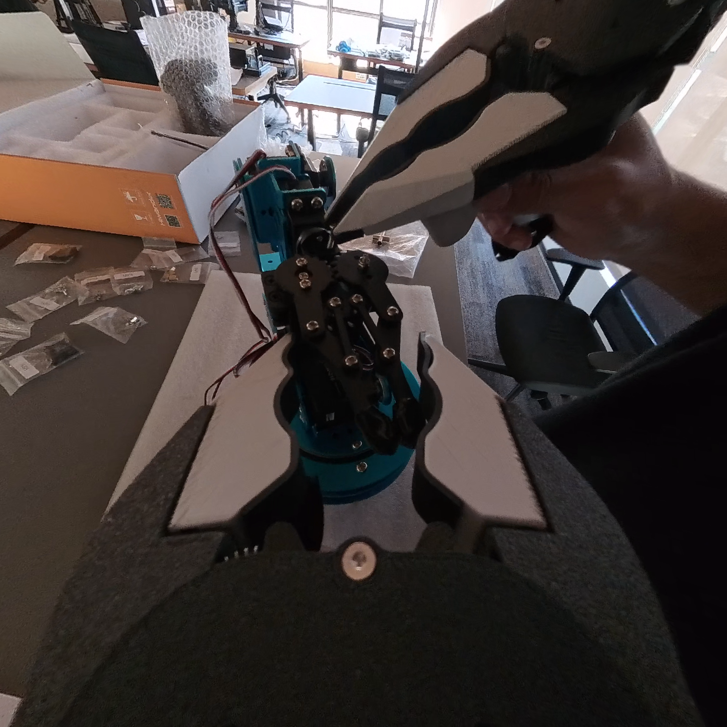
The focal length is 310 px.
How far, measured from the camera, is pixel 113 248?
0.40 meters

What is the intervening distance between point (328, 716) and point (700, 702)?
0.25 m

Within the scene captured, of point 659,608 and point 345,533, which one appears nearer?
point 659,608

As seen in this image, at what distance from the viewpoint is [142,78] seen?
1678 millimetres

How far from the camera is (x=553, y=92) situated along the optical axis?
0.12 m

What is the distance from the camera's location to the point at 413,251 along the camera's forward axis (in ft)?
1.48

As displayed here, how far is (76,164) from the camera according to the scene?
0.35 m

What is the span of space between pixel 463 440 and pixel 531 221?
184 mm

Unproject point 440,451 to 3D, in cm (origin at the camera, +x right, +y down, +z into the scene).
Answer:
(1.9, 2.2, 7.6)

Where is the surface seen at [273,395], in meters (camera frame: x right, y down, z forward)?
(-0.028, 0.010, 0.094)

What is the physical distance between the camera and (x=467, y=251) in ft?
8.08

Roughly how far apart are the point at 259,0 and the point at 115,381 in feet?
16.33

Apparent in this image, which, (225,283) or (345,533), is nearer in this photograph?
(345,533)

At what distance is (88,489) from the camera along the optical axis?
228 mm

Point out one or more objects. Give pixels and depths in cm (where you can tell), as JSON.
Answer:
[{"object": "little clear bags", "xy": [106, 320]}, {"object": "white foam sheet", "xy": [220, 314], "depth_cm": 34.3}]

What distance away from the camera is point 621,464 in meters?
0.21

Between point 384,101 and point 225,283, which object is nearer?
point 225,283

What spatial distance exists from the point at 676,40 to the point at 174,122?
0.66 meters
